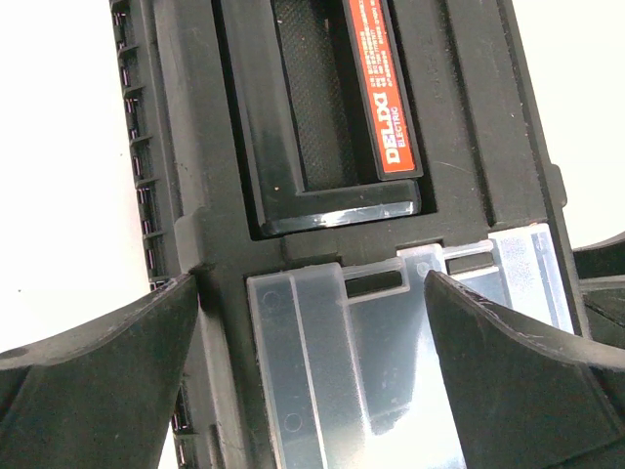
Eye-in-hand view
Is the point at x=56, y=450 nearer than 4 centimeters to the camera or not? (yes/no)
no
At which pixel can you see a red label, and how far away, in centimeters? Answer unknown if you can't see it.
x=386, y=88, 16.3 centimeters
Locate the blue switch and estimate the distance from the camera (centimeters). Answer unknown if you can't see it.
unknown
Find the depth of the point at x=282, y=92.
approximately 14.8 centimeters
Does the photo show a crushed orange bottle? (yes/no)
no
